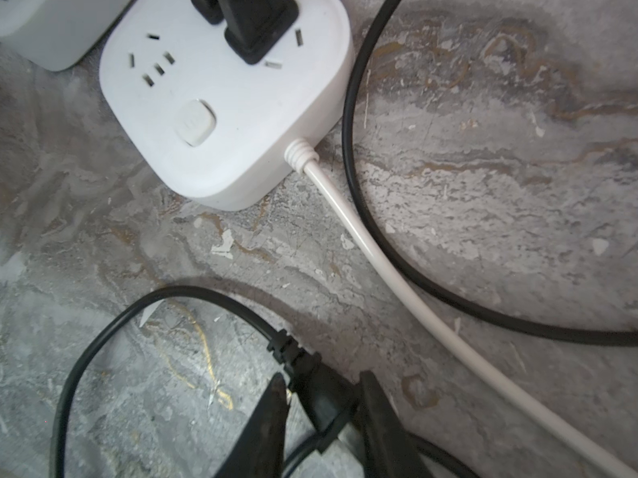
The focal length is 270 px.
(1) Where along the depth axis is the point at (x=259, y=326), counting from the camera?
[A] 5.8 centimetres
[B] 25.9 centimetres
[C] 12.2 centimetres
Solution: C
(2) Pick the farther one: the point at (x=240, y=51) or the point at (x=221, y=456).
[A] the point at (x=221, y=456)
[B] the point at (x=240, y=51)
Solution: A
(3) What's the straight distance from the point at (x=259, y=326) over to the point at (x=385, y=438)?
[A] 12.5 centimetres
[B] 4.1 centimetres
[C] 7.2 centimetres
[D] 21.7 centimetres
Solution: C
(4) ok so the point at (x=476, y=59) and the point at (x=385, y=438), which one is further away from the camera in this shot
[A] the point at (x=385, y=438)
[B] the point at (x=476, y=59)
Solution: B
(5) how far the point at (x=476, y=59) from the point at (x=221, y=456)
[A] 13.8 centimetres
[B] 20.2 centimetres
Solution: B
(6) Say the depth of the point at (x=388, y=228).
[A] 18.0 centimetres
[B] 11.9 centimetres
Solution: B
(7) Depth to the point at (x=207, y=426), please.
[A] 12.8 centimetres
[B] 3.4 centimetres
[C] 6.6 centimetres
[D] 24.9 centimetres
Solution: A
